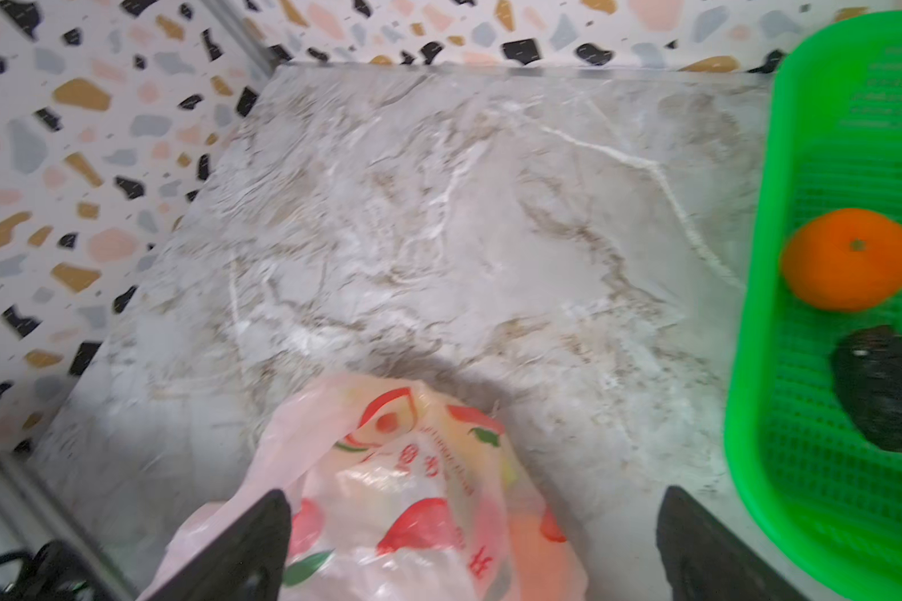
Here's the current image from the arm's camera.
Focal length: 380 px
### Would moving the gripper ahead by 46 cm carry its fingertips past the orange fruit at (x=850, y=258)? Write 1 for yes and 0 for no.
1

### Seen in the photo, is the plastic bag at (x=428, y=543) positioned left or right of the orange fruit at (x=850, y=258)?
left

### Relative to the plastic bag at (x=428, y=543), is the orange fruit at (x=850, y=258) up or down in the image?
up

